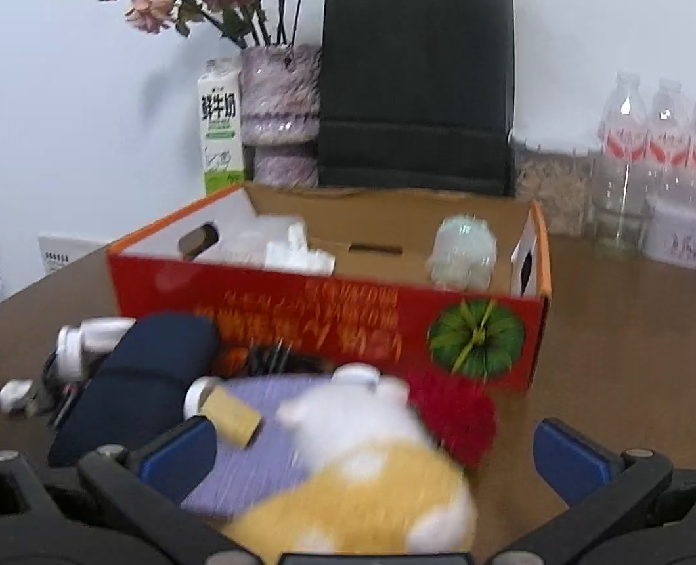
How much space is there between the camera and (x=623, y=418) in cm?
26.5

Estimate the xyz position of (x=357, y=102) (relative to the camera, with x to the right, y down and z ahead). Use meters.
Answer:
(0.011, -0.242, 0.624)

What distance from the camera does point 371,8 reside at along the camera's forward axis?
569 mm

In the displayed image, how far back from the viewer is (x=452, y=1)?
52.1 cm

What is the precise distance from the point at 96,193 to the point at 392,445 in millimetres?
1125

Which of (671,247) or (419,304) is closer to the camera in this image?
(419,304)

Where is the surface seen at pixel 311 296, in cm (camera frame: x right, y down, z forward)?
(-2.3, 0.9, 31.0)

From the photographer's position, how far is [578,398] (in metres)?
0.288

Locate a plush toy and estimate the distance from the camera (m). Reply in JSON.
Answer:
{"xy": [369, 482], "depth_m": 0.164}

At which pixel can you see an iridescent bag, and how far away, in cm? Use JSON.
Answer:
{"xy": [465, 243], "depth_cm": 40.9}

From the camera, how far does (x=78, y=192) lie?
1.096 metres

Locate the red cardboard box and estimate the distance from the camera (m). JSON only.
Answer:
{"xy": [335, 317], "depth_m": 0.312}

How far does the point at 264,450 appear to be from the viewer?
0.832 feet

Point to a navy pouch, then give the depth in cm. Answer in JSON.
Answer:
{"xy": [145, 377], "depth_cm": 25.8}

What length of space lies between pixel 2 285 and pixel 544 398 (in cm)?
182.9

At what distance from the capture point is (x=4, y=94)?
1.106 metres

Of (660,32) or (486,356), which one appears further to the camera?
(660,32)

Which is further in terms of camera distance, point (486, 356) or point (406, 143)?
point (406, 143)

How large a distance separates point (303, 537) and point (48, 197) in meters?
1.338

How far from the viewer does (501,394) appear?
0.978ft

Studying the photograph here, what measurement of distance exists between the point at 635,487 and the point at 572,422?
0.728ft
